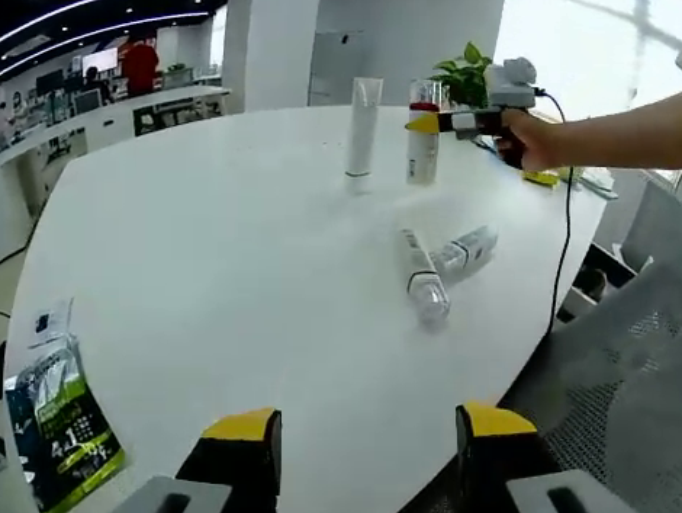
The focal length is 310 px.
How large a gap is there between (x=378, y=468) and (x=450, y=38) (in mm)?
2979

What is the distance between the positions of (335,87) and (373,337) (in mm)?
3597

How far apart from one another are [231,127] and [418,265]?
2.653ft

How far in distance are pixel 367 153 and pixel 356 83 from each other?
0.367 ft

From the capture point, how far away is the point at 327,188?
49.9 cm

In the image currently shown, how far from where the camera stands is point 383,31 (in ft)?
8.24

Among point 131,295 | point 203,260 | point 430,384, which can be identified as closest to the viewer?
point 430,384

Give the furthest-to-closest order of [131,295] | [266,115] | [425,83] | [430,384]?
[266,115] → [425,83] → [131,295] → [430,384]

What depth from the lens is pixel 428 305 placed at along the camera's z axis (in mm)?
275

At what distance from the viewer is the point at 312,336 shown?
0.25 meters

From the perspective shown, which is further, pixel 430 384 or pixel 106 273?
pixel 106 273

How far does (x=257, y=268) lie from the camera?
0.32 metres

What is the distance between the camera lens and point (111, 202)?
0.43m

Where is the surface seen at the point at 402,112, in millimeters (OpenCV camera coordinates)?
(280, -683, 1318)

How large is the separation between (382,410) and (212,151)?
2.139 feet

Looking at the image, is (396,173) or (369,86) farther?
(396,173)

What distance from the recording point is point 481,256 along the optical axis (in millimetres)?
369

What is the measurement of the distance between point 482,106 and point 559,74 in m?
1.59

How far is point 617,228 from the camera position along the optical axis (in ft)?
5.00

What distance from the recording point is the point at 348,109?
1.23m

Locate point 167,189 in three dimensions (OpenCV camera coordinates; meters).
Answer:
(-0.307, -0.119, 0.471)

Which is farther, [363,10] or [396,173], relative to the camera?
[363,10]

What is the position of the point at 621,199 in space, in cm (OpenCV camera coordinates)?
(195.6, -43.4, 145.1)
